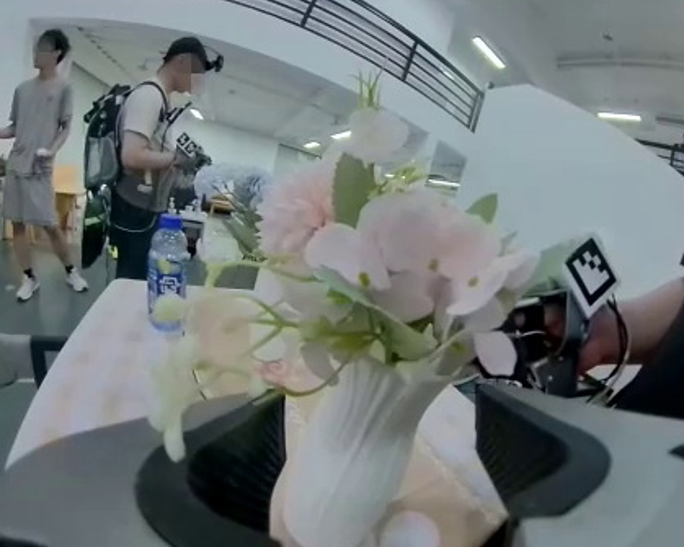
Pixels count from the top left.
Could you estimate how far the point at <281, 95> is from the camera?
[A] 7.3ft
[B] 11.4ft
[C] 17.9ft

B

What's nearer the camera in this picture, the point at <467, 147> or the point at <583, 201>?
[A] the point at <583, 201>
[B] the point at <467, 147>

A

distance from camera to the point at <564, 337>?
[A] 0.9ft
[B] 0.3ft
[C] 0.5ft

C

Does the point at <294, 102> sit beyond the 5ft mark from the camera?
[A] No
[B] Yes

B

